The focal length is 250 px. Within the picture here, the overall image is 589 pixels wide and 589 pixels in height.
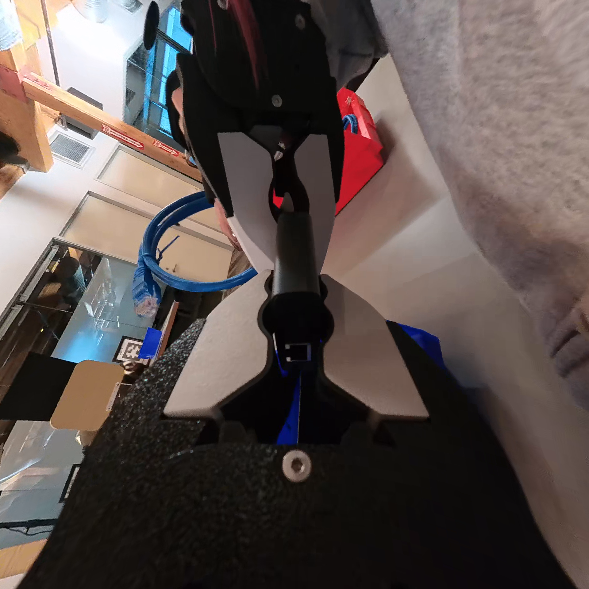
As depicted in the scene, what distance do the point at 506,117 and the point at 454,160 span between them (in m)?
0.034

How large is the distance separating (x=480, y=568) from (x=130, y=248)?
4761mm

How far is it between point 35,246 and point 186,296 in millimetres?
1943

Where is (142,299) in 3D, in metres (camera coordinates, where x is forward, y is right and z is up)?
(3.528, -2.170, -0.077)

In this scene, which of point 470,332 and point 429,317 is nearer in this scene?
point 470,332

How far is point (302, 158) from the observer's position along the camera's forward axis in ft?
0.481

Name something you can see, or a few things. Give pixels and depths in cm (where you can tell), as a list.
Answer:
- pale table (414, 239): 32.3 cm
- red bin (357, 143): 39.1 cm
- black cable coupler (296, 252)

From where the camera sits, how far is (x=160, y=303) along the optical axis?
3.830 metres

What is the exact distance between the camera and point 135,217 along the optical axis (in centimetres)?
414.5

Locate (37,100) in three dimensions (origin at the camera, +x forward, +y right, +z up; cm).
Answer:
(279.4, -290.5, 219.7)

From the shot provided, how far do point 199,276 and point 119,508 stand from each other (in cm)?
465.0

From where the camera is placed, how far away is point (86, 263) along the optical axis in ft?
11.646

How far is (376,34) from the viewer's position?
213mm

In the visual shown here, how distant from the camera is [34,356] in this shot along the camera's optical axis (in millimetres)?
1185

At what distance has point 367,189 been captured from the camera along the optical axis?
1.469 ft

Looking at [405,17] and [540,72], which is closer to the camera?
[540,72]

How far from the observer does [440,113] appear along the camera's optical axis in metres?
0.122

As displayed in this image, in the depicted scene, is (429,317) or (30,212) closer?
(429,317)
